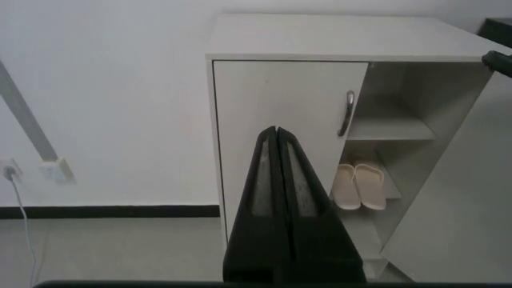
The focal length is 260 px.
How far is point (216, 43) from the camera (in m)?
0.365
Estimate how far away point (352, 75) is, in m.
0.376
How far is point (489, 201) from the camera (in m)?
0.473
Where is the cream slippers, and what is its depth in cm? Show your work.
Location: (362, 183)
Opposite edges: (356, 188), (383, 185)
Size in pixels = √((383 - 356)² + (188 - 185)²) = 27 px
Actual size ≈ 7.2 cm
Depth = focal length × actual size / size in pixels = 260 × 7.2 / 27 = 69.3 cm
